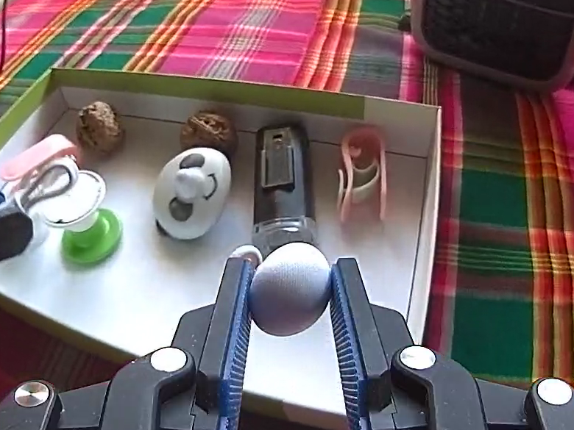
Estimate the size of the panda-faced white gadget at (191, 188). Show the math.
True span ~ 4.6 cm
Opposite edges: (175, 239), (205, 147)
Span in pixels = sqrt((205 - 175)**2 + (239 - 147)**2) = 97 px
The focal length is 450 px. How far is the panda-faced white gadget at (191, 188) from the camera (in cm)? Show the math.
Depth = focal length * true span / span in pixels = 450 * 4.6 / 97 = 21.3 cm
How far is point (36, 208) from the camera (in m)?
0.185
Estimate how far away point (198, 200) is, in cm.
19.9
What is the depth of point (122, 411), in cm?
6.2
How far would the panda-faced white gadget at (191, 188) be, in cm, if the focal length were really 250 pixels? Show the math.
Depth = focal length * true span / span in pixels = 250 * 4.6 / 97 = 11.9 cm
